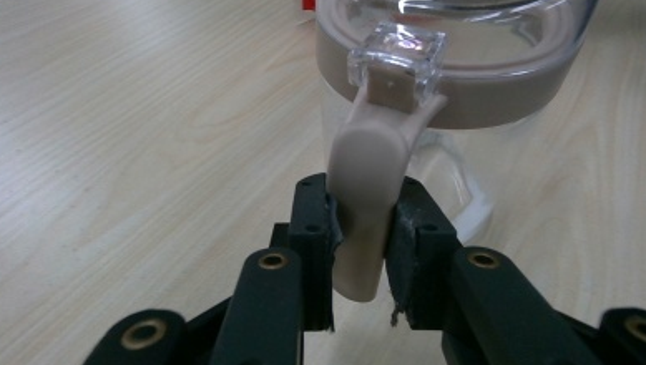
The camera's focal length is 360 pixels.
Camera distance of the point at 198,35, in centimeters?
Maybe 29.2 cm.
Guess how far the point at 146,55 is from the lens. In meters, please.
Its depth is about 0.275 m.
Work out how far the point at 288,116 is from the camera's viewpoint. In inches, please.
Around 8.7 in.
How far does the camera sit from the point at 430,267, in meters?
The camera is 0.074 m from the point at 430,267.
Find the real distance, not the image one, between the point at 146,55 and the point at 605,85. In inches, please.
12.7 in or so.
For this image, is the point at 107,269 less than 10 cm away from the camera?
No.
